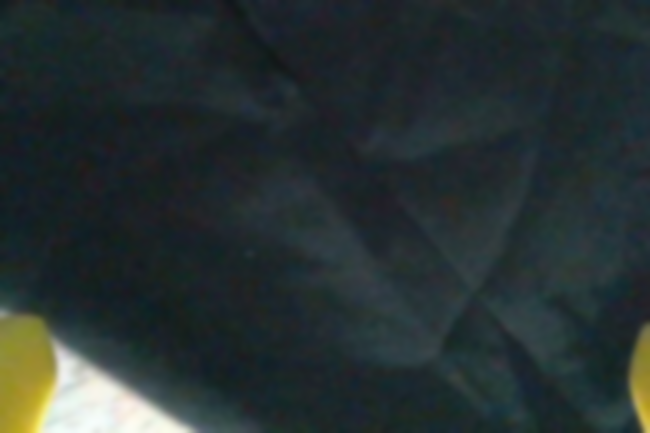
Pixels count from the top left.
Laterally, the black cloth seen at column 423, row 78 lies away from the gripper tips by 3.2cm to the right.
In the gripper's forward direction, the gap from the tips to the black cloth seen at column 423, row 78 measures 14.9cm.
